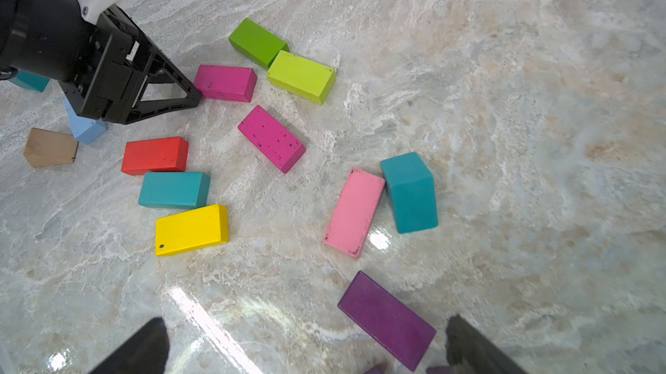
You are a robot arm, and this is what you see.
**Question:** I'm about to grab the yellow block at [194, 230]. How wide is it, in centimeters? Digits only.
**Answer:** 3.1

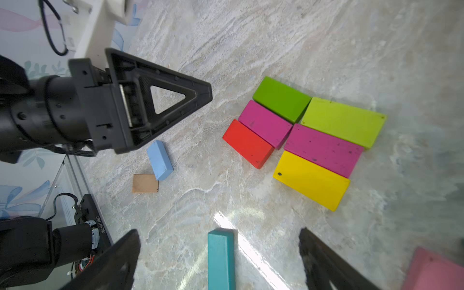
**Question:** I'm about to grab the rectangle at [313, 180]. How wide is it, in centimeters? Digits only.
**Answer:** 3.0

